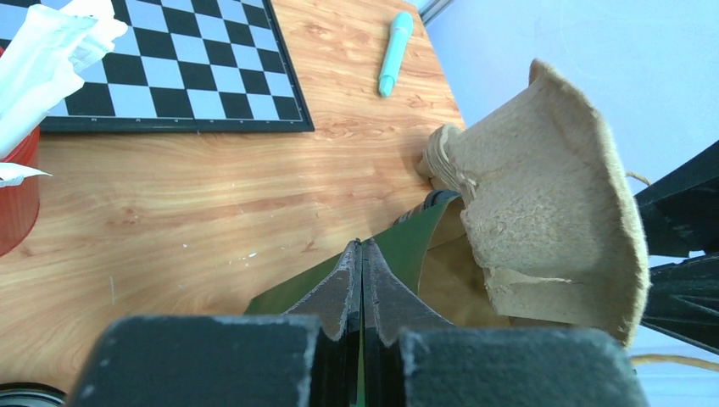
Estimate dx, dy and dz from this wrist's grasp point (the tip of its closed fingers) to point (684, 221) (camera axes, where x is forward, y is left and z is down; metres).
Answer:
(0.023, -0.153, -0.010)

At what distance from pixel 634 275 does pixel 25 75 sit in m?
0.23

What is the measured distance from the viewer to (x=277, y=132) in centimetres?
46.8

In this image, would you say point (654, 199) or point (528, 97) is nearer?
point (528, 97)

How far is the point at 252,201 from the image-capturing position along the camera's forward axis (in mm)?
426

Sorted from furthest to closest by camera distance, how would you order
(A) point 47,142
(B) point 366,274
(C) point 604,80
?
(C) point 604,80, (A) point 47,142, (B) point 366,274

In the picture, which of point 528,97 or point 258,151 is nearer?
point 528,97

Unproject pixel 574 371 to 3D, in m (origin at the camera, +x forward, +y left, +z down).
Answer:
(0.031, -0.018, 0.014)

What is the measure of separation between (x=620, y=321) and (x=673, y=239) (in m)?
0.11

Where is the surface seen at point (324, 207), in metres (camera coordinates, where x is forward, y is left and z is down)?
(0.492, 0.056, 0.000)

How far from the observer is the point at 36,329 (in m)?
0.27

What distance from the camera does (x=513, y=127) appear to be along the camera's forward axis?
0.439 feet

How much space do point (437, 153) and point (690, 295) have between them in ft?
1.52

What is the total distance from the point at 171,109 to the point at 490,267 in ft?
1.21

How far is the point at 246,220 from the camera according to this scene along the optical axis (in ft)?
1.36

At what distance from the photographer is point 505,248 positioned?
0.419 ft

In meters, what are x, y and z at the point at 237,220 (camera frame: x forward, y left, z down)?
(0.407, 0.143, 0.014)

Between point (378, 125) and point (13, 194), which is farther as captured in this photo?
point (378, 125)

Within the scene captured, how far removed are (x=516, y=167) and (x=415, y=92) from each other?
0.66 metres

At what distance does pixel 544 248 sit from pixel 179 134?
15.47 inches

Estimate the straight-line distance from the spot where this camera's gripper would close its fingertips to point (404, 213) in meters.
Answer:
0.45

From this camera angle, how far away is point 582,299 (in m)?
0.12

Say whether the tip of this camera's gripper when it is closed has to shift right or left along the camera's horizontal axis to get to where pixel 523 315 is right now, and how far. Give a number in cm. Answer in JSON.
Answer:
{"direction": "right", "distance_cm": 6.5}

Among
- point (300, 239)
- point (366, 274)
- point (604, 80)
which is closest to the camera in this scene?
point (366, 274)

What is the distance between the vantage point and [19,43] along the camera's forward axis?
0.14m

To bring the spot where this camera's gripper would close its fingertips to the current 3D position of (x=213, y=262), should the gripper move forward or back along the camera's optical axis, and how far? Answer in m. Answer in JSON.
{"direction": "forward", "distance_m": 0.225}

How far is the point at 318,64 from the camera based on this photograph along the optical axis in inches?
22.89
